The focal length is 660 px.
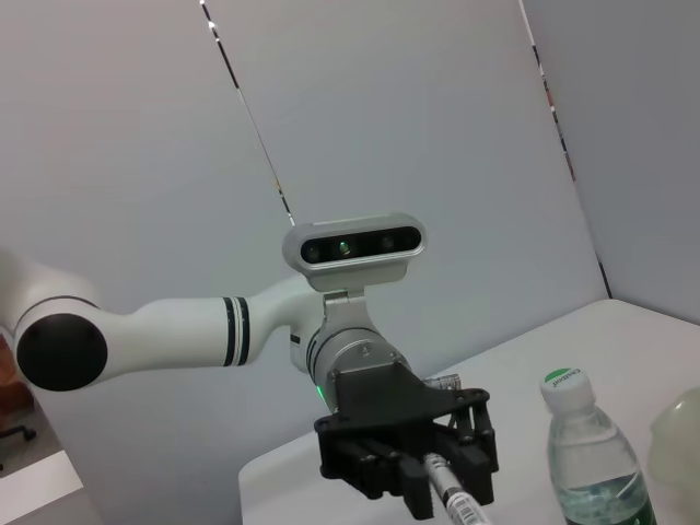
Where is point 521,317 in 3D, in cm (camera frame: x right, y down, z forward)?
(24.3, 8.0, 98.7)

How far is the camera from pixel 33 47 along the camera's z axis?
2.637 feet

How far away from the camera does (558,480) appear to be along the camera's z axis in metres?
0.458

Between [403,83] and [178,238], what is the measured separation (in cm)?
36.6

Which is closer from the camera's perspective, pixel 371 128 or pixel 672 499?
pixel 672 499

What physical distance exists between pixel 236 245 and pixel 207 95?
0.197 m

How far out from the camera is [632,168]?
2.695 feet

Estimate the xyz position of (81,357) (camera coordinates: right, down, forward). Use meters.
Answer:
(-0.205, 0.069, 0.495)

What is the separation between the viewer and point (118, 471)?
90.5cm

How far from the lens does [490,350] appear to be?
3.197 feet

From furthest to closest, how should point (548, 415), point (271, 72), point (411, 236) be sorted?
point (271, 72) → point (548, 415) → point (411, 236)

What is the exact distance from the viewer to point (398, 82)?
0.900 meters

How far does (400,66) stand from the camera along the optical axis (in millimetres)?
897

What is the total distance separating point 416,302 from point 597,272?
28.1 centimetres

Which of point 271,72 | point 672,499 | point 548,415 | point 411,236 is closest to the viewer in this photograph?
point 411,236

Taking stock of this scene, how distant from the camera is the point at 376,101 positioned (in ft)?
2.949

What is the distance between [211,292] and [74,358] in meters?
0.400

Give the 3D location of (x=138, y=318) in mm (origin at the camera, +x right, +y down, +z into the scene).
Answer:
(-173, 43, 525)

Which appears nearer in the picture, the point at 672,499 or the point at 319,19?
the point at 672,499

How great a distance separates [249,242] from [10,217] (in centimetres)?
29.3

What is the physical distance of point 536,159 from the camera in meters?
0.953

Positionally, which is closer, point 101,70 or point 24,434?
point 101,70

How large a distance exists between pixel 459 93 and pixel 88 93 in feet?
1.586
